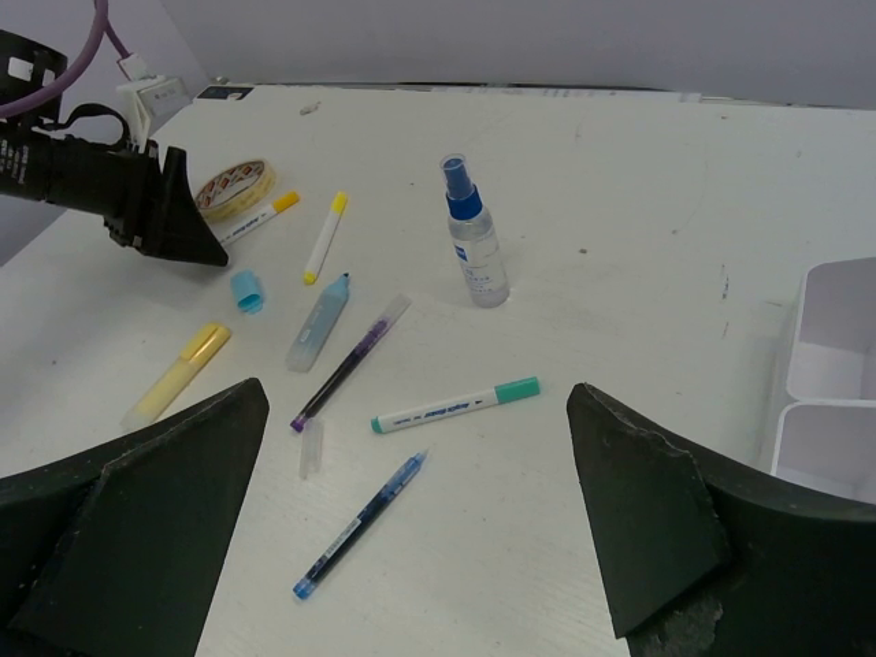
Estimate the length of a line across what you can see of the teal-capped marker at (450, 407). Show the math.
Actual size ≈ 12.2 cm
Edges: (371, 427), (539, 385)
Size in the image = √((539 - 371)² + (427 - 385)²) = 173 px
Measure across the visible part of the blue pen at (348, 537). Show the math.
Actual size ≈ 11.8 cm
Edges: (297, 596), (423, 452)
Size in the image = √((423 - 297)² + (596 - 452)²) = 191 px
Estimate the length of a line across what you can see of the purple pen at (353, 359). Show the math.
Actual size ≈ 14.3 cm
Edges: (294, 430), (406, 297)
Size in the image = √((406 - 294)² + (430 - 297)²) = 174 px
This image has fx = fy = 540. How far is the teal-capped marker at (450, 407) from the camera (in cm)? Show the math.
Distance = focal length · actual size / size in the image = 540 · 12.2 / 173 = 38.1 cm
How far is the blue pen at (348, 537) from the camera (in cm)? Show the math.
Distance = focal length · actual size / size in the image = 540 · 11.8 / 191 = 33.4 cm
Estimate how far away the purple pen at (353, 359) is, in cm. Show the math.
Distance = focal length · actual size / size in the image = 540 · 14.3 / 174 = 44.4 cm
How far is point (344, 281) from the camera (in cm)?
48.5
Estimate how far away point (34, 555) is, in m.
0.066
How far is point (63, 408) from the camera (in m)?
0.495
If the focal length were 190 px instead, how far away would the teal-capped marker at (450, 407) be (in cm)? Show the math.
Distance = focal length · actual size / size in the image = 190 · 12.2 / 173 = 13.4 cm
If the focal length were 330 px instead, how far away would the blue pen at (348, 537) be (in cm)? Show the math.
Distance = focal length · actual size / size in the image = 330 · 11.8 / 191 = 20.4 cm
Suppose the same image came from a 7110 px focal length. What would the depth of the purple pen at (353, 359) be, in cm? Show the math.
Distance = focal length · actual size / size in the image = 7110 · 14.3 / 174 = 584.3 cm
